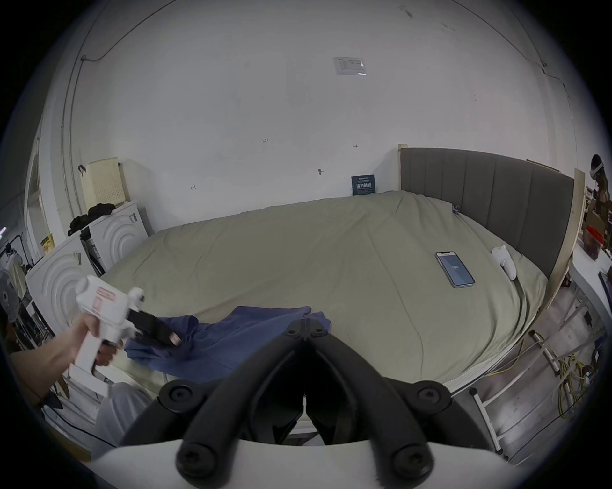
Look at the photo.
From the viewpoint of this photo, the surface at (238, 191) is 1254 mm away.
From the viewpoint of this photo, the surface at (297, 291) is 422 mm away.
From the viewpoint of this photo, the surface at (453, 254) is 430 mm away.
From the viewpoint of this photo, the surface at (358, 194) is 1286 mm away.
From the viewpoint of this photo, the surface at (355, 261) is 491 mm away.
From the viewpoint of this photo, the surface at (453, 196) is 627 mm away.
